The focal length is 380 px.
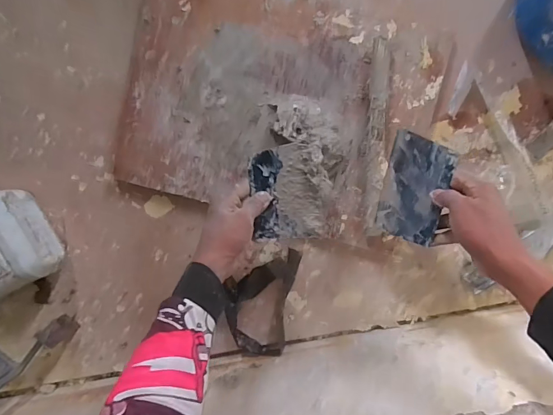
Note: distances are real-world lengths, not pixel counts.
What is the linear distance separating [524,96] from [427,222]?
11.76 inches

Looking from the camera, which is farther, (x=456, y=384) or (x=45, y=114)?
(x=45, y=114)

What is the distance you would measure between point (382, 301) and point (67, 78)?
65.7cm

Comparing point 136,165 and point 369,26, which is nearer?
point 369,26

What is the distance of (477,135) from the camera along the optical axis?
59.4 centimetres

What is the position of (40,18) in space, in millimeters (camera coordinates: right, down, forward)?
(-396, -317, 667)

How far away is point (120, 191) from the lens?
664mm

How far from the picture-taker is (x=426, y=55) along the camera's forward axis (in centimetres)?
57.7

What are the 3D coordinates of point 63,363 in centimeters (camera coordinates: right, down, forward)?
(-37.9, 27.9, 69.2)

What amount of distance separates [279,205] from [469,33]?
1.351 feet

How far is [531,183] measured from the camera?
552 millimetres

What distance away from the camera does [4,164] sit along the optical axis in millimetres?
697

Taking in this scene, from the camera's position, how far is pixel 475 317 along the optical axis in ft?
1.968

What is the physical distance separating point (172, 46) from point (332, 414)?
1.936ft

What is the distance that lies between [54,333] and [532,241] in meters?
0.796

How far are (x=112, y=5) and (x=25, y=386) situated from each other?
683mm

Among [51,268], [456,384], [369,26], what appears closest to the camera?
[456,384]

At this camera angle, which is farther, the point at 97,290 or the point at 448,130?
the point at 97,290

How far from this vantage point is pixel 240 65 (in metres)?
0.614

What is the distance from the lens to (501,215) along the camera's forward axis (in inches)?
14.67

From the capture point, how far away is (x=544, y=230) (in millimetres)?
556

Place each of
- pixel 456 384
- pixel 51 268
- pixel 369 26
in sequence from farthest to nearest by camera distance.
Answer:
pixel 51 268 → pixel 369 26 → pixel 456 384

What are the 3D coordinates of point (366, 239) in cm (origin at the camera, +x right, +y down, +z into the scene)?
(14.9, 5.3, 61.4)
